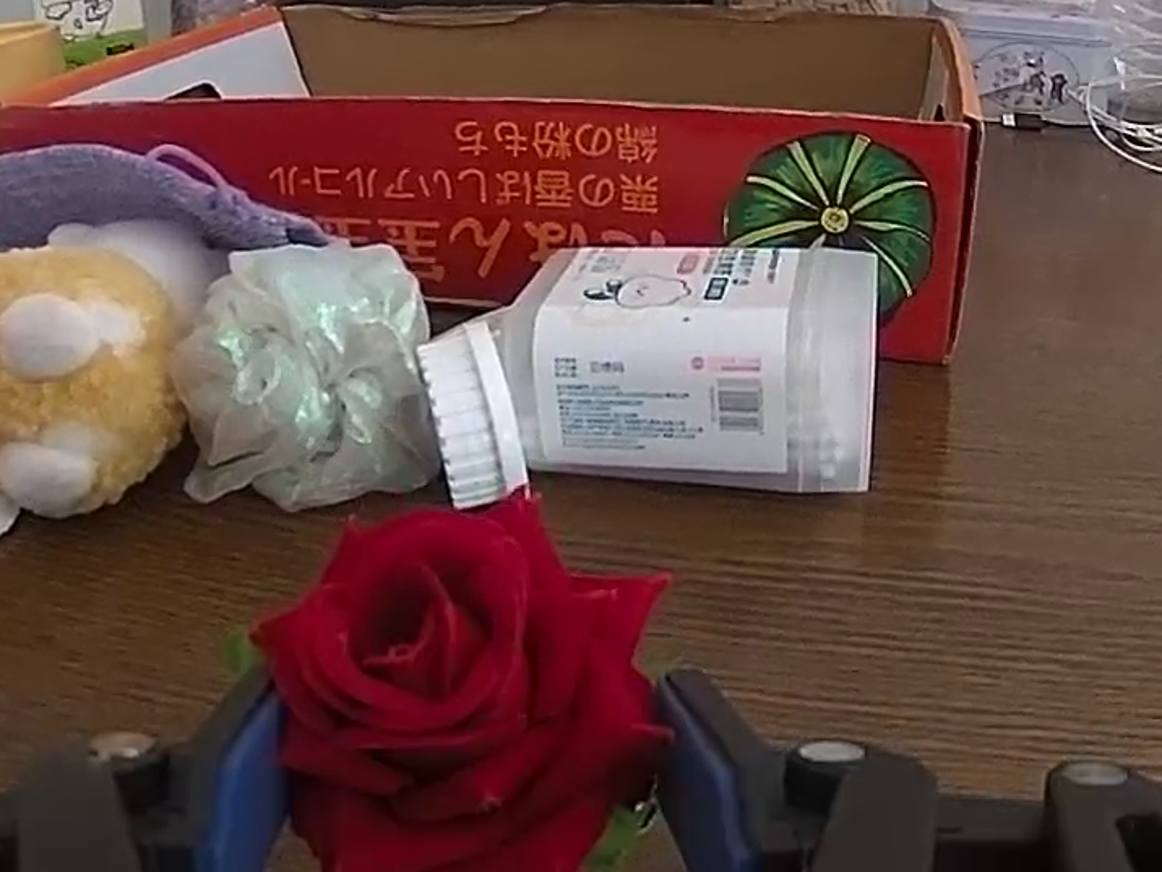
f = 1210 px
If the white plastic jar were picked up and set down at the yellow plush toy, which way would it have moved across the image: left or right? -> Left.
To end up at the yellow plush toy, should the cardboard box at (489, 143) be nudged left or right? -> Left.
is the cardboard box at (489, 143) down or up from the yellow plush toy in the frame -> Up.
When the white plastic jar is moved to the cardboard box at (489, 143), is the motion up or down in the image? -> Up.
